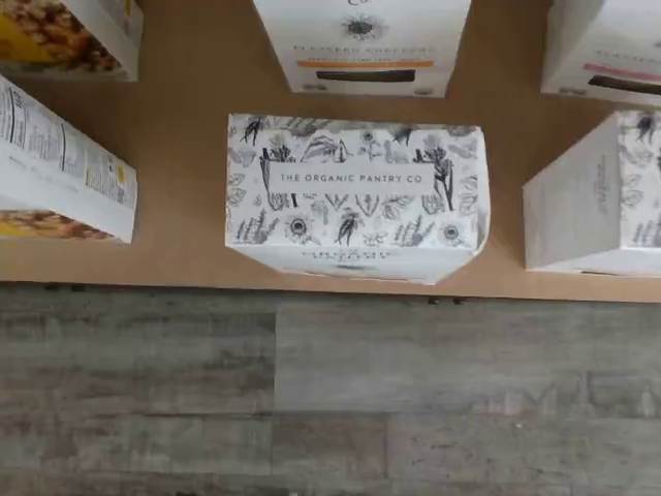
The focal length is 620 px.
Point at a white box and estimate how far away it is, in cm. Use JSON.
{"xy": [357, 196], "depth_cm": 28.7}
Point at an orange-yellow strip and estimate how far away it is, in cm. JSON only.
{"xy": [362, 64], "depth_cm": 42.3}
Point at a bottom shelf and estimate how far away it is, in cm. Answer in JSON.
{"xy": [176, 155], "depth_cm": 48.8}
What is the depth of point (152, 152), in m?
0.49
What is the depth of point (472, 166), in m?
0.28
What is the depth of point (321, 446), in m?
0.53
